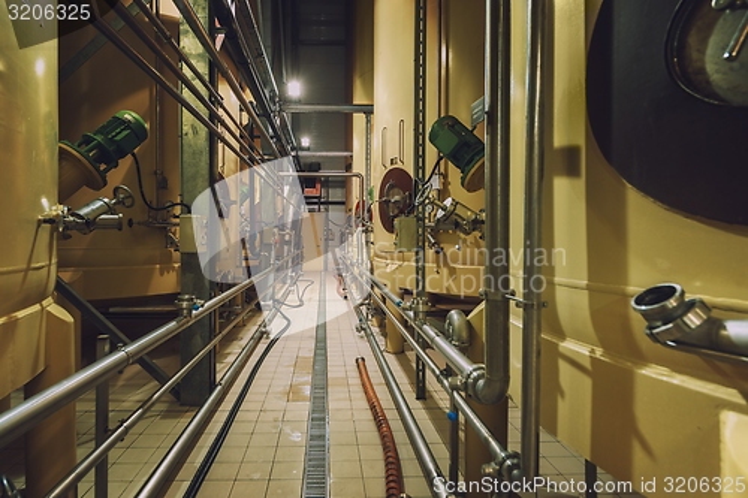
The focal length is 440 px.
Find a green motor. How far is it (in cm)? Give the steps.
Position in the image: (112, 141)
Opposite edges: (86, 157), (144, 121)
Apparent size = √((144 - 86)² + (157 - 121)²) = 68 px
Real size ≈ 48.4 cm
Depth = focal length × real size / apparent size = 440 × 48.4 / 68 = 313.2 cm
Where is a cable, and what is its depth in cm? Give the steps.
Position in the image: (142, 192)
Opposite edges: (130, 154), (189, 213)
Apparent size = √((189 - 130)² + (213 - 154)²) = 83 px
Real size ≈ 68.8 cm
Depth = focal length × real size / apparent size = 440 × 68.8 / 83 = 364.7 cm
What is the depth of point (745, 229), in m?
1.263
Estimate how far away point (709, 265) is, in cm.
131.0
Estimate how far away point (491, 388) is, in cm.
170.0
